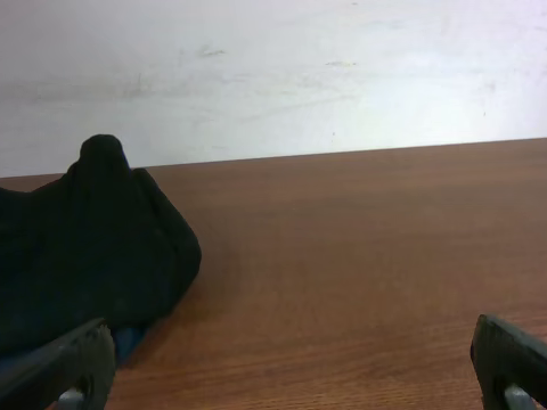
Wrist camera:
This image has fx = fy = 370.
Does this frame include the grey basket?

No.

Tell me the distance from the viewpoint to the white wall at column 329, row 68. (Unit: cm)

It's 56.3 centimeters away.

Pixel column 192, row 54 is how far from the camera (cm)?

About 54.5 centimeters.

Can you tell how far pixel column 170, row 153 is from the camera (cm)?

Its depth is about 61.8 centimeters.

